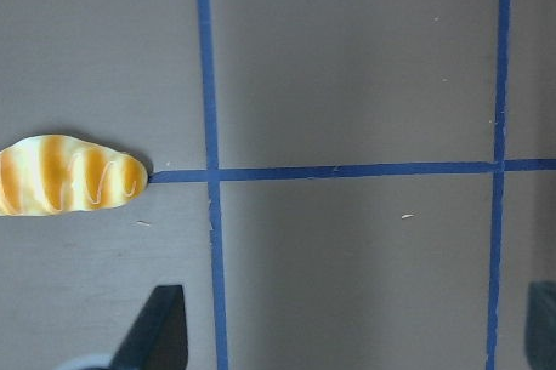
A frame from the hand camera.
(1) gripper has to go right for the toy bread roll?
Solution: No
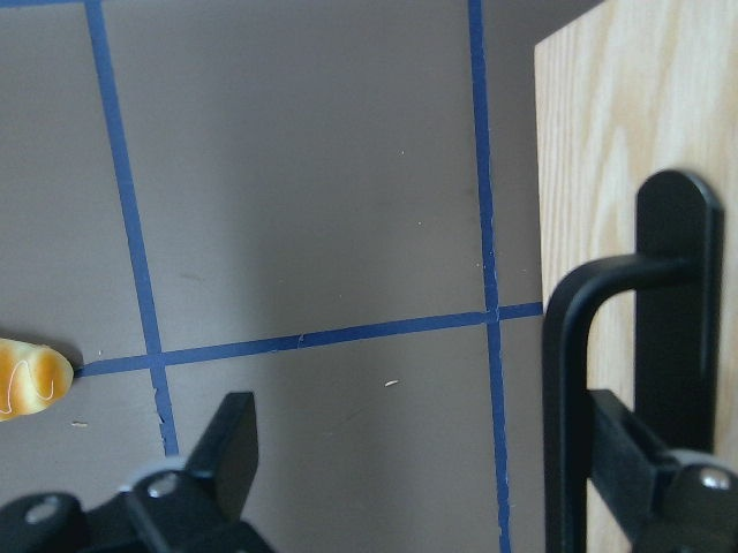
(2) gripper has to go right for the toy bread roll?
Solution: No
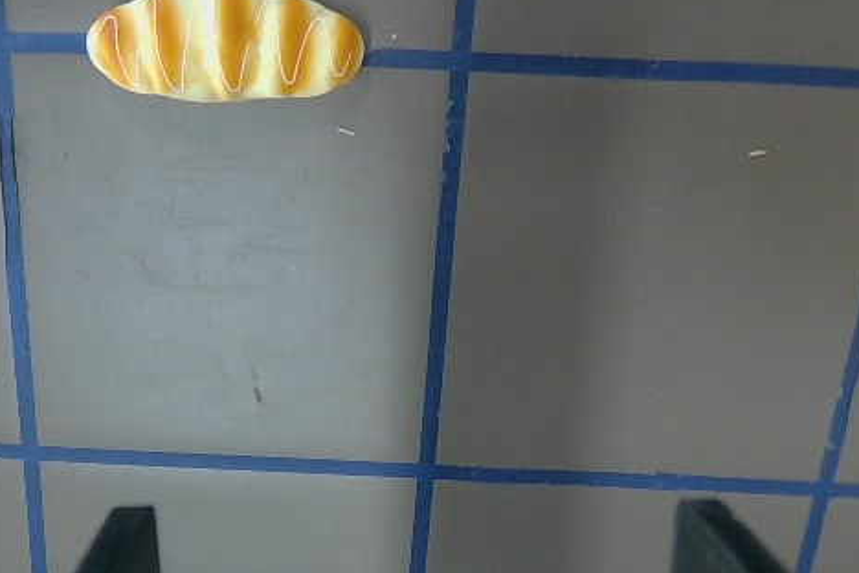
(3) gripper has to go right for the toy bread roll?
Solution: No
